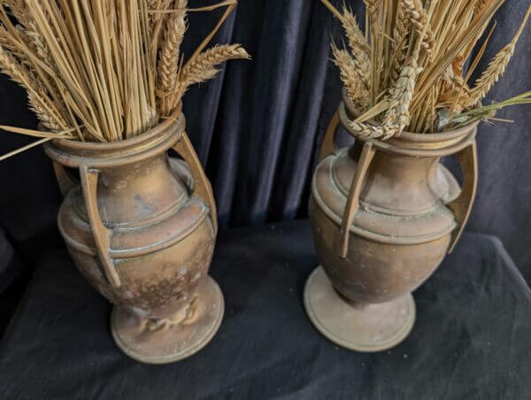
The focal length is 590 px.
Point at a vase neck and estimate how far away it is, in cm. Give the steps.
Pixel: (394, 180)
Endpoints: (336, 167), (440, 192)
Span in the image = sqrt((440 - 336)**2 + (192 - 167)**2) = 107 px
Actual span ~ 12.6 cm
Distance from the camera = focal length * actual span / span in the image = 590 * 12.6 / 107 = 69.5 cm
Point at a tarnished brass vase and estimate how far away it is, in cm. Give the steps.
Pixel: (382, 228)
Endpoints: (342, 345), (416, 134)
Span in the image = sqrt((416 - 342)**2 + (345 - 134)**2) = 224 px
Actual span ~ 27.0 cm
Distance from the camera = focal length * actual span / span in the image = 590 * 27.0 / 224 = 71.1 cm
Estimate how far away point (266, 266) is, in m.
0.932
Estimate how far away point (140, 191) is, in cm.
67.3
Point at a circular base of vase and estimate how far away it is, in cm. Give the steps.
Pixel: (355, 319)
Endpoints: (304, 300), (409, 333)
Span in the image = sqrt((409 - 304)**2 + (333 - 300)**2) = 110 px
Actual span ~ 15.9 cm
Distance from the camera = focal length * actual span / span in the image = 590 * 15.9 / 110 = 85.3 cm
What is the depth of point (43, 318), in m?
0.836
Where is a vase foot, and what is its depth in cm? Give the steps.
Pixel: (170, 330)
Endpoints: (118, 346), (223, 311)
Span in the image = sqrt((223 - 118)**2 + (346 - 311)**2) = 111 px
Actual span ~ 15.6 cm
Distance from the camera = focal length * actual span / span in the image = 590 * 15.6 / 111 = 82.9 cm
